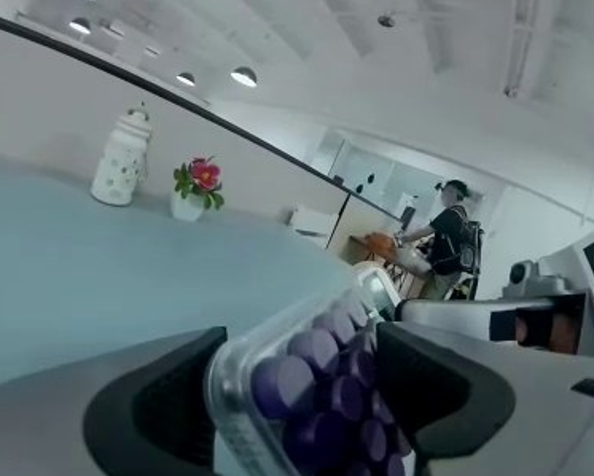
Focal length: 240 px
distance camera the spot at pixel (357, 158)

4.92 meters

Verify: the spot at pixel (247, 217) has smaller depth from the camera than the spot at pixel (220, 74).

yes

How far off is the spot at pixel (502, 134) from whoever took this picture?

2.51 meters

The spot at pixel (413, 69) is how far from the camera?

3.15 meters

